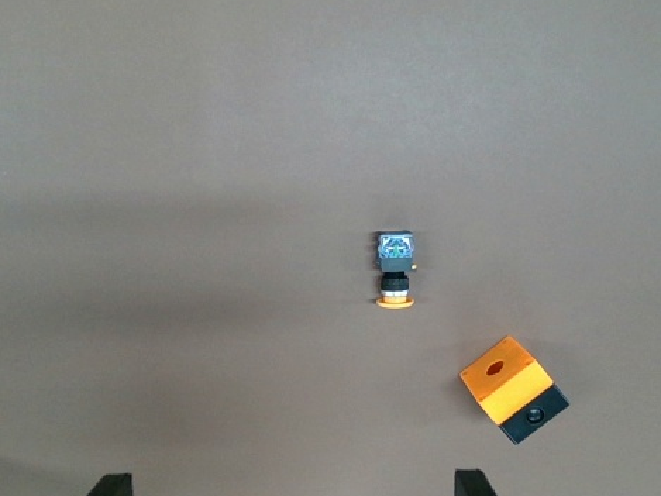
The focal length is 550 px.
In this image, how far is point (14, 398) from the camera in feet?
1.93

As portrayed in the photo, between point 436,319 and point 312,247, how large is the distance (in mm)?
156

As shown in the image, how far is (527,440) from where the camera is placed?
0.62 metres

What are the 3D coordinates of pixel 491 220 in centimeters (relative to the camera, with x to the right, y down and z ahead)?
(16.8, -2.8, 57.2)

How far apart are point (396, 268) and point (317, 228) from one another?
9.1cm

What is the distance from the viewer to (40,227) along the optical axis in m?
0.55

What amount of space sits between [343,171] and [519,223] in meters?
0.19

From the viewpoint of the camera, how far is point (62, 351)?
0.58 m

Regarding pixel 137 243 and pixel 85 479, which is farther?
pixel 85 479

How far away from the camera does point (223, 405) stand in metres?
0.60

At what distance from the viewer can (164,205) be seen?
1.821 feet

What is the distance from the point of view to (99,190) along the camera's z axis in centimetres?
55.0

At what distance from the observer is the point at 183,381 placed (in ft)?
1.94

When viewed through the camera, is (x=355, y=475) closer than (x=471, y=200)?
No

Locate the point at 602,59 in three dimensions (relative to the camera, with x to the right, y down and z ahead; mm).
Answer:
(267, -184, 544)

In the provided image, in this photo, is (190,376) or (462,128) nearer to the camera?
(462,128)

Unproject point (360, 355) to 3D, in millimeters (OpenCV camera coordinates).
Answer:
(33, 119, 595)

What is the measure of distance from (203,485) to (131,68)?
1.506 feet

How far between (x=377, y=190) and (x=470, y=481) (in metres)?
0.44

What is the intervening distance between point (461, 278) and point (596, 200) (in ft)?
0.53

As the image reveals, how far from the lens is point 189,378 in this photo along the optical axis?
1.943ft
